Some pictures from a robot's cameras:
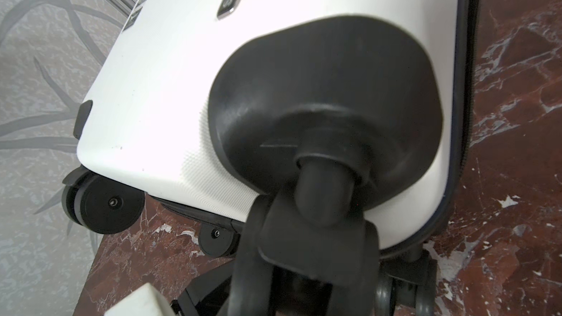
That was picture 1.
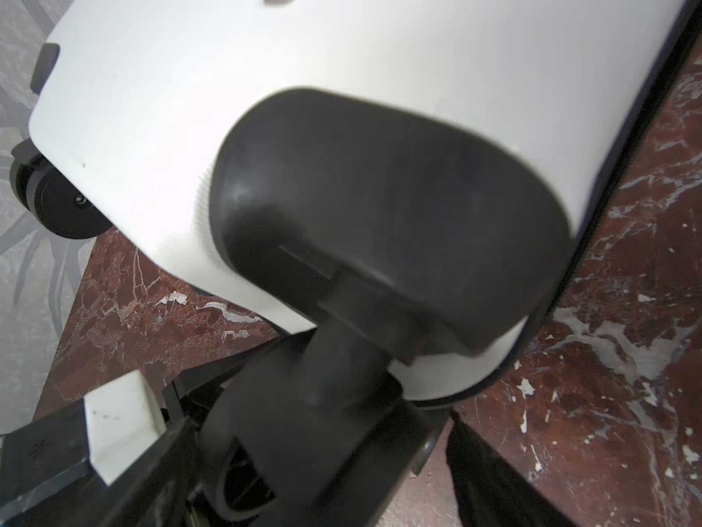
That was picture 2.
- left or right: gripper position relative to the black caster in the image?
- right
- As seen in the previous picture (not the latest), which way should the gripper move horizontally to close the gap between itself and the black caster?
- right
